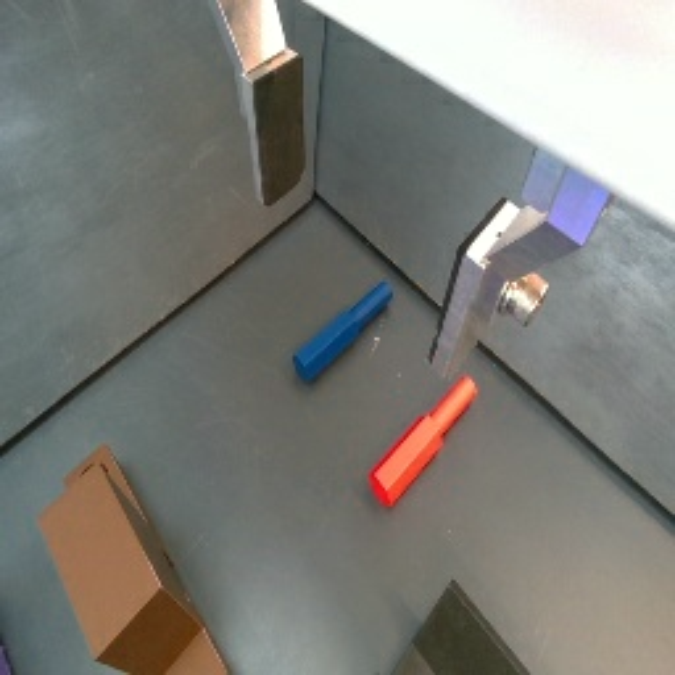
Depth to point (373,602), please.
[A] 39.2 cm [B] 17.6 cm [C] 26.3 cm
[C] 26.3 cm
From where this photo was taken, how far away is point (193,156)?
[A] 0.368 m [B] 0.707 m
[A] 0.368 m
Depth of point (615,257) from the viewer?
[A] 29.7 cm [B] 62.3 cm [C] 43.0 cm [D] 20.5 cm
[A] 29.7 cm
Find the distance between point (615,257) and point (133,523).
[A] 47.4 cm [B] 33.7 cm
[B] 33.7 cm
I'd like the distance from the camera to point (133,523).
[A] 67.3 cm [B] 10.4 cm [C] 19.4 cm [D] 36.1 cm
[C] 19.4 cm
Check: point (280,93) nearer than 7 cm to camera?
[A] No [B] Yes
[A] No
